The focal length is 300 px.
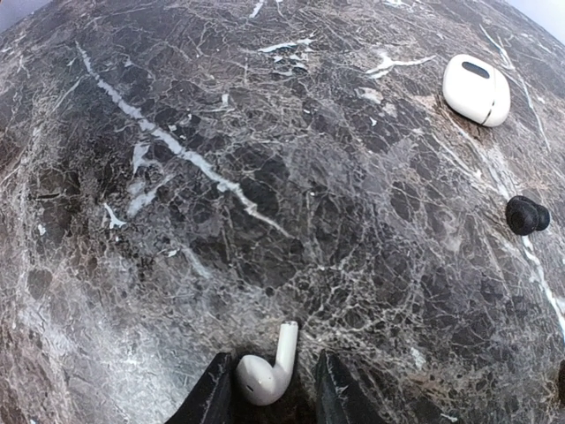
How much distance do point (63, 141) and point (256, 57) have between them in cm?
13.3

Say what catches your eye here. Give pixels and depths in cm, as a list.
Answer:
- bench (265, 177): 13.3 cm
- closed white case (477, 88): 13.3 cm
- black bud (527, 215): 10.6 cm
- white earbud (262, 375): 9.0 cm

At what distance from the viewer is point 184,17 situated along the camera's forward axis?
214 millimetres

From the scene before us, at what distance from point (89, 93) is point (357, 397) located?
0.23 m

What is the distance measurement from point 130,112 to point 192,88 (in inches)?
1.57

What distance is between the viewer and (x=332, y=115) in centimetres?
15.1

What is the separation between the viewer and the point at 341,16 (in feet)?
0.67

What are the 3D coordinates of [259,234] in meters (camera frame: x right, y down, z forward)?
(-0.006, 0.009, 0.121)

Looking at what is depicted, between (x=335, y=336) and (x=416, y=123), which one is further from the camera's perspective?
(x=416, y=123)

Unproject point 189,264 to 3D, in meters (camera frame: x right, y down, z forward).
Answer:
(-0.034, 0.020, 0.116)

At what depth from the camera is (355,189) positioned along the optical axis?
129 mm

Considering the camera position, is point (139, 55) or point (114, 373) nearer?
point (114, 373)

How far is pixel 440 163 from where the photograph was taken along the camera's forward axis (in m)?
0.14

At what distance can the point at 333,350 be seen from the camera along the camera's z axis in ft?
0.33

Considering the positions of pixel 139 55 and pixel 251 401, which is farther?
pixel 139 55

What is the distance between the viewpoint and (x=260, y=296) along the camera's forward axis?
0.359 feet

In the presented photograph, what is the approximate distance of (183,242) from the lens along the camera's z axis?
4.73 inches

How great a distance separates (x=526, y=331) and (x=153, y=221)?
0.573 feet
